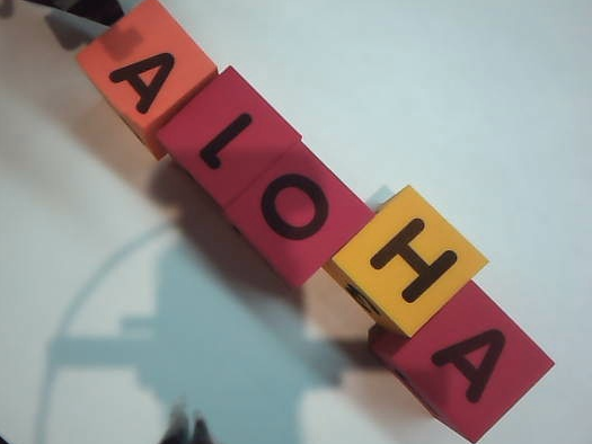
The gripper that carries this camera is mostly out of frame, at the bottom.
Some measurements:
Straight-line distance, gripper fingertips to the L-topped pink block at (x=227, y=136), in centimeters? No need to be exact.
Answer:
17 cm
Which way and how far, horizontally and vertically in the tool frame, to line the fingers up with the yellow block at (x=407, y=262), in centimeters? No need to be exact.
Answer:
right by 8 cm, down by 5 cm
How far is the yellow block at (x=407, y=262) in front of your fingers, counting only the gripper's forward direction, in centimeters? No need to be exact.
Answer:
13 cm
